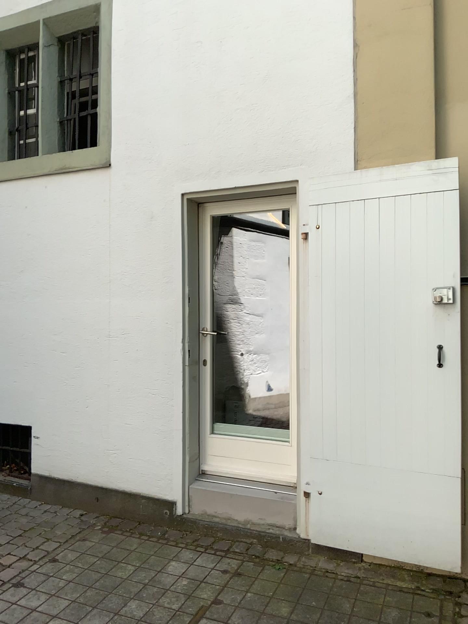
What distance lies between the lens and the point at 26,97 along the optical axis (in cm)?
420

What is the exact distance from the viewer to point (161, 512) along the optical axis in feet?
11.1

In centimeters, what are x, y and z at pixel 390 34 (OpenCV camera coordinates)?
(85, -152, 285)

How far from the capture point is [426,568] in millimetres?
2633

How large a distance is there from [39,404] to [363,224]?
8.59 ft

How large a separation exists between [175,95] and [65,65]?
4.03 ft

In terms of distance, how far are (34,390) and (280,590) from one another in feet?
7.36

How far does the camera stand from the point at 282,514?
3.08 metres

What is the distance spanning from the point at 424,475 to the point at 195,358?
4.92ft

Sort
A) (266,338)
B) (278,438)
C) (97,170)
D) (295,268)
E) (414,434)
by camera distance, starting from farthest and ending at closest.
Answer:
(266,338) > (97,170) > (278,438) > (295,268) > (414,434)

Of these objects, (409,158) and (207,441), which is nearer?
(409,158)

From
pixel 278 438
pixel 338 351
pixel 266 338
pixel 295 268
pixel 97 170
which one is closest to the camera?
pixel 338 351

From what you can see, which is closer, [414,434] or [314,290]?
[414,434]

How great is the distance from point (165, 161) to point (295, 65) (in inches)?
39.0

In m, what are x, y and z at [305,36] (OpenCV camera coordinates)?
(0.41, -1.59, 3.02)

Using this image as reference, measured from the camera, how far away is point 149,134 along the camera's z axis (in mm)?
3463

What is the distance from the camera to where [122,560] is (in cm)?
290

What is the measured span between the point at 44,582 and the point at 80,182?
8.32ft

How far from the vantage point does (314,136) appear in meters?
2.98

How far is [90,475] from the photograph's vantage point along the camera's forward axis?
11.8ft

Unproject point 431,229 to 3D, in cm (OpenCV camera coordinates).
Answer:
(99, -41, 262)

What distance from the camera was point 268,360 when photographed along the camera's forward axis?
4.53 metres
